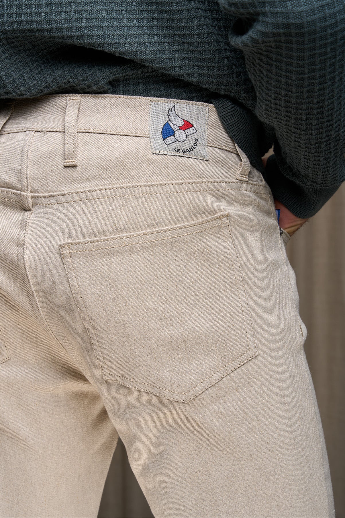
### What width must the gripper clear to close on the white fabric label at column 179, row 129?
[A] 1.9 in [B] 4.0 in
A

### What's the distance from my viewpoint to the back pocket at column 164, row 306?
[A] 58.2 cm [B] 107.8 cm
A

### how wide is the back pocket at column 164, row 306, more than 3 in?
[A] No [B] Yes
B

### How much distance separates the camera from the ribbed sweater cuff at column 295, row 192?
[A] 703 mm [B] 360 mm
A

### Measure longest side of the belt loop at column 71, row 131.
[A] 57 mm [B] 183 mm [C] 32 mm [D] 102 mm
A

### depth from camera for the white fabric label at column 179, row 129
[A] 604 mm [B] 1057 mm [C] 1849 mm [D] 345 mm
A

